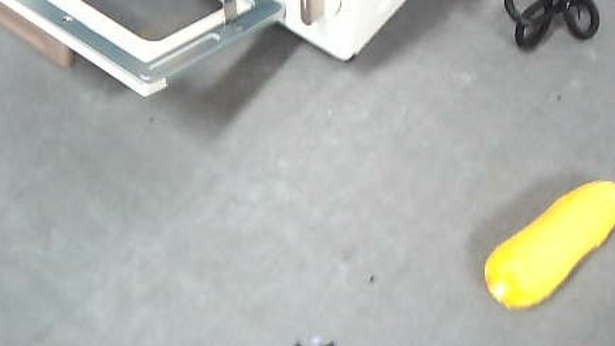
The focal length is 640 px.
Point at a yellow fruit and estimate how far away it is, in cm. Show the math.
Location: (525, 270)
Endpoints: (534, 220), (578, 263)
Span in pixels = sqrt((578 - 534)**2 + (263 - 220)**2) = 62 px
True span ~ 4.1 cm
Depth = focal length * true span / span in pixels = 640 * 4.1 / 62 = 42.3 cm
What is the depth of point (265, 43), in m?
0.550
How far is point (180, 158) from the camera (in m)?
0.492
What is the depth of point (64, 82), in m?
0.516
